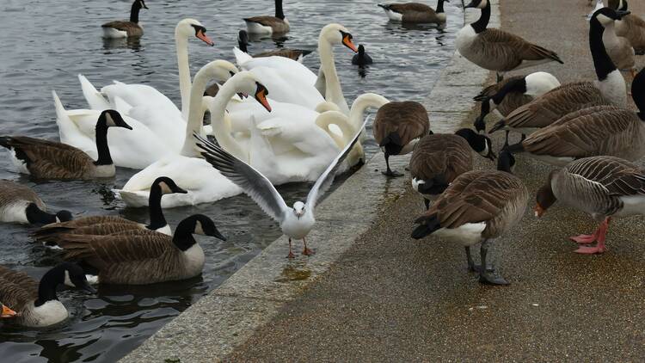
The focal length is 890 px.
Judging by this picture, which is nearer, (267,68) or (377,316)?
(377,316)

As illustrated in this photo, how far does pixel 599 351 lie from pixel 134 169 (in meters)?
6.55

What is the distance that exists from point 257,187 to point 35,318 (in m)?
1.88

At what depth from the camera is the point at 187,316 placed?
5.54 meters

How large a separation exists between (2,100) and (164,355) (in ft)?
28.0

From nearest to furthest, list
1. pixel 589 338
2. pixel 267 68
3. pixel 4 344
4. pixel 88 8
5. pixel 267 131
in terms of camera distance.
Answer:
pixel 589 338 → pixel 4 344 → pixel 267 131 → pixel 267 68 → pixel 88 8

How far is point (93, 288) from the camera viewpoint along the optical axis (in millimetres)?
6691

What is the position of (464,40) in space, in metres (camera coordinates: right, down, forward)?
(1.84, -1.82, 11.53)

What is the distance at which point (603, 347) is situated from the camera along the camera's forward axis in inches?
195

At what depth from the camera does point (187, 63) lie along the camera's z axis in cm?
1152

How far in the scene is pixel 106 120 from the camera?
9.66 metres

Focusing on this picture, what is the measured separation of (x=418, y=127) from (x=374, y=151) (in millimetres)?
2426

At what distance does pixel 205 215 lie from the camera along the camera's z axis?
7.84 m

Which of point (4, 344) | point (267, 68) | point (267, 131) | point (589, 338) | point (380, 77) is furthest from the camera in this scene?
point (380, 77)

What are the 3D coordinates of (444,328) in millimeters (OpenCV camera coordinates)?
(713, 859, 5227)

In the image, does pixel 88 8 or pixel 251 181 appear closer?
pixel 251 181

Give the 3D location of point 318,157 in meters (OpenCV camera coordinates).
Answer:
(-0.04, -0.25, 9.62)

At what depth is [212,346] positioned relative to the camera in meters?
5.09

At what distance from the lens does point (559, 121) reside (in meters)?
7.57

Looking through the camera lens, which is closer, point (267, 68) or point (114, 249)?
point (114, 249)

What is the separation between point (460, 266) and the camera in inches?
244

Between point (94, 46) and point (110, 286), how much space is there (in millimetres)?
9752

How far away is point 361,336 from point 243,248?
9.08 feet
